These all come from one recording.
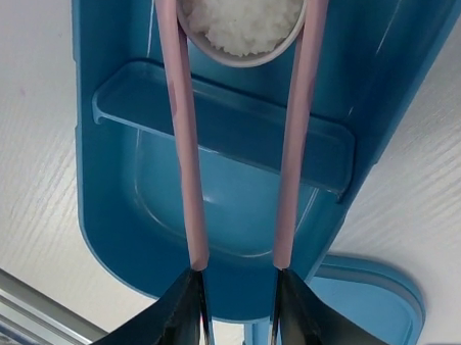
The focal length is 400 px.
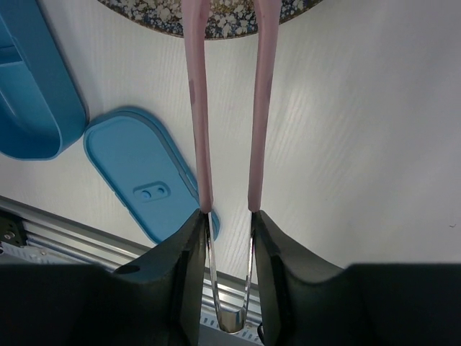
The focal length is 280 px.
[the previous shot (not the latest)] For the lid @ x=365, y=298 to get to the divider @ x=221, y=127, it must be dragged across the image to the left.
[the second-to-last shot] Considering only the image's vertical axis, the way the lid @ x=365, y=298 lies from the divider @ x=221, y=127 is down.
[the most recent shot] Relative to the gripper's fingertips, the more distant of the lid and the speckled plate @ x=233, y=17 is the lid.
